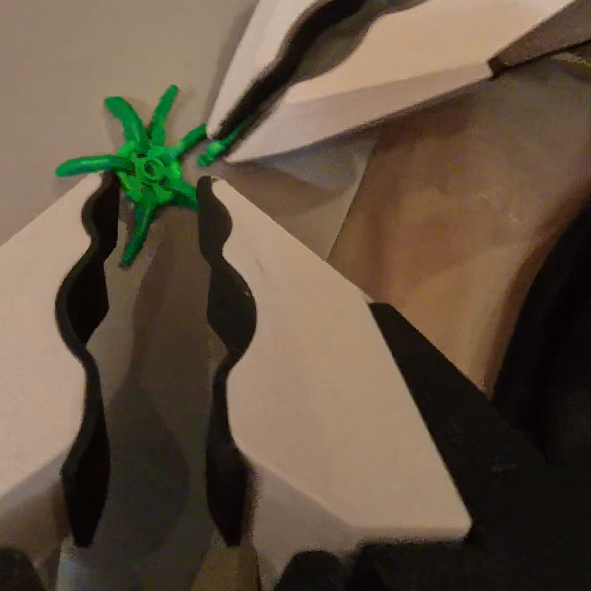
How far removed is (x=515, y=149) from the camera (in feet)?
0.76

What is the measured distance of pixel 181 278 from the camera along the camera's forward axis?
0.509 feet

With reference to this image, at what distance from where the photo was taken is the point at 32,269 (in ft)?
0.31

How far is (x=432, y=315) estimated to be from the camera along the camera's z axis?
0.679 ft
